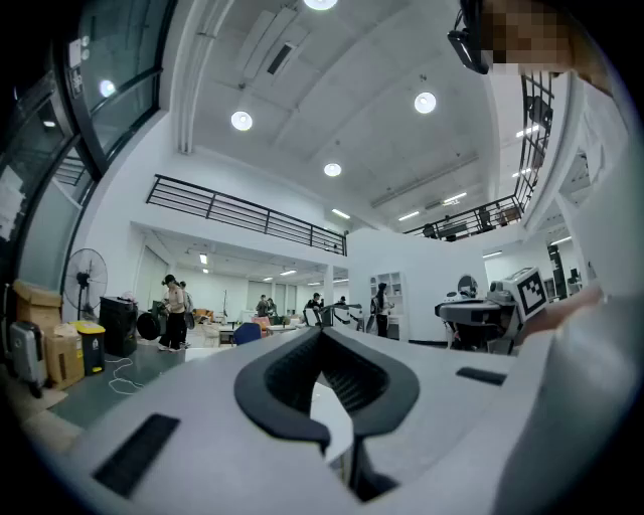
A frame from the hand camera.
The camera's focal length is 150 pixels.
Has point <207, 221> got more than 200 centimetres of space between it and the camera? Yes or no?
yes

Where along the depth axis is point <311, 169>, counting from the camera?
485 centimetres

please estimate depth for point <328, 162>
454 centimetres

